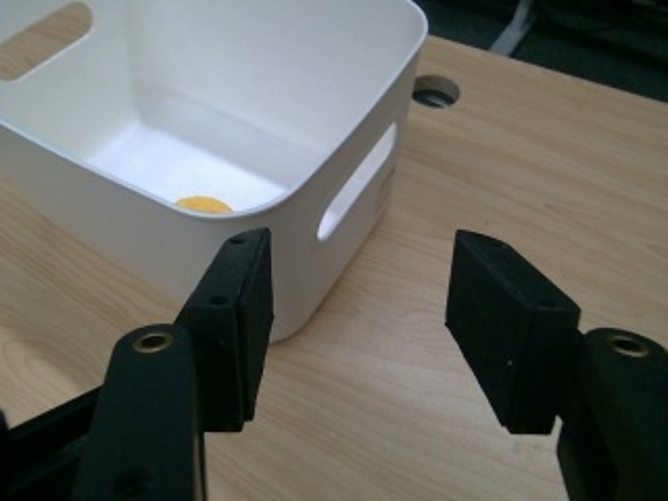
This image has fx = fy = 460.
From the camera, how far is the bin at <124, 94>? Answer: 37.8 centimetres.
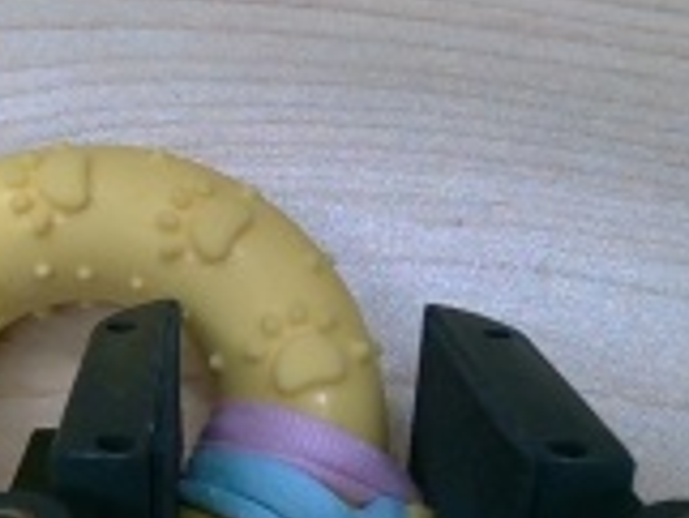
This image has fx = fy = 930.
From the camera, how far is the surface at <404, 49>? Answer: 13.7 centimetres.
